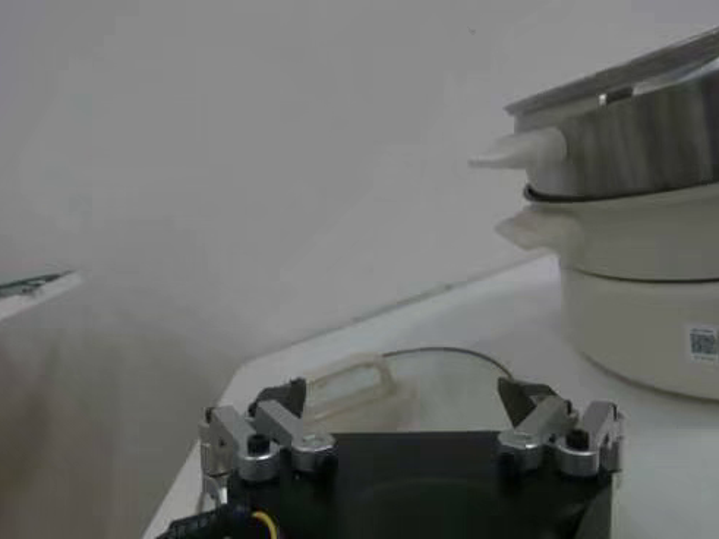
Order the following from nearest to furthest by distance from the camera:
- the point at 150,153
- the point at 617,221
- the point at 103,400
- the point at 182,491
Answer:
1. the point at 617,221
2. the point at 182,491
3. the point at 150,153
4. the point at 103,400

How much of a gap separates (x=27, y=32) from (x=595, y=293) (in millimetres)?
744

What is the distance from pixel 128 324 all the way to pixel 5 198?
0.241 meters

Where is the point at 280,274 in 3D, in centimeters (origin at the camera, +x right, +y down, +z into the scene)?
(-11.5, 0.8, 70.9)

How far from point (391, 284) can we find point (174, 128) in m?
0.369

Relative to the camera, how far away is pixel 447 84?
64.4 centimetres

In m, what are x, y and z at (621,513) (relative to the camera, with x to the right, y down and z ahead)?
(0.140, 0.130, 0.249)

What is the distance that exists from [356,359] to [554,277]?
319mm

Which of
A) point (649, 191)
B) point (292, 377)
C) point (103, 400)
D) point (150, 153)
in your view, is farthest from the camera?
point (103, 400)

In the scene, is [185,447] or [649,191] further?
[185,447]

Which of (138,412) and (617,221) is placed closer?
(617,221)

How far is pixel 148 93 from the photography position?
65.4 centimetres

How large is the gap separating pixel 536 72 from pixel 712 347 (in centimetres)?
48.0

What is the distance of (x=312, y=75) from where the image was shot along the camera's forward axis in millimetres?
645

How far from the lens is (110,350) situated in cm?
74.4

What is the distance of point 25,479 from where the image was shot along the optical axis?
801 mm

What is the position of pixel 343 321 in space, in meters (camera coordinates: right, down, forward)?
(-0.023, 0.077, 0.720)

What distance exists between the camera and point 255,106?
655mm

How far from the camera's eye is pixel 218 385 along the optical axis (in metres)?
0.753

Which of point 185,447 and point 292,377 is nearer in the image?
point 292,377

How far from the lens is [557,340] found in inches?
17.53

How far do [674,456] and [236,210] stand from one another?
582 mm

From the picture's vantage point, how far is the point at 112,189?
685mm
